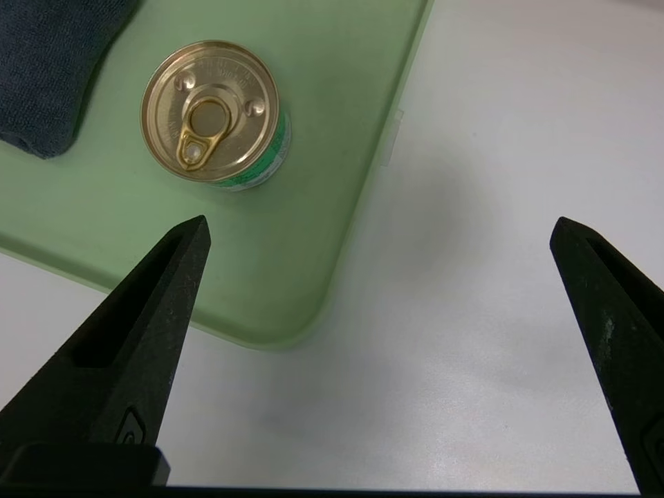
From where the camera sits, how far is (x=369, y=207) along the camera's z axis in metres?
0.23

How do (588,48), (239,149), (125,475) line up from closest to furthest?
(125,475) < (239,149) < (588,48)

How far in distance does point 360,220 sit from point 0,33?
18.7 centimetres

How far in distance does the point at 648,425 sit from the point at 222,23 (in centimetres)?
25.6

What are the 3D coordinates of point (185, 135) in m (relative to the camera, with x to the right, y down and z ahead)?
(-0.067, -0.052, 0.206)

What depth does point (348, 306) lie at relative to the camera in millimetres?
229

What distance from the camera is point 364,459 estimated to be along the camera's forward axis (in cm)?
22.3

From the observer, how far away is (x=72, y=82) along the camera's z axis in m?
0.23

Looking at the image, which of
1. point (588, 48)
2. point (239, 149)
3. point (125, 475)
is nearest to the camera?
point (125, 475)

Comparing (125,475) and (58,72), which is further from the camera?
(58,72)

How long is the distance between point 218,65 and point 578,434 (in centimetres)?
24.3

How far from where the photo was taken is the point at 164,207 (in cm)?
24.3

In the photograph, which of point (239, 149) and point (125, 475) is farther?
point (239, 149)

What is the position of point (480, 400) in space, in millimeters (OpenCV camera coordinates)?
(73, 74, 218)

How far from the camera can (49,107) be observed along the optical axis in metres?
0.22

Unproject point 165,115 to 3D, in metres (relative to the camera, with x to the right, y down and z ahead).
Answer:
(-0.076, -0.061, 0.207)

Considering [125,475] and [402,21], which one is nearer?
[125,475]

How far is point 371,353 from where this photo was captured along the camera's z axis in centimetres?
22.6

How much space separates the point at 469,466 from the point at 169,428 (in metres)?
0.15

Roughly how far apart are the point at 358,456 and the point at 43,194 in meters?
0.22

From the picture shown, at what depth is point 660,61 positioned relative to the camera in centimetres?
21.9

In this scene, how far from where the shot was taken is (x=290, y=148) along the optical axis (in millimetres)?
237
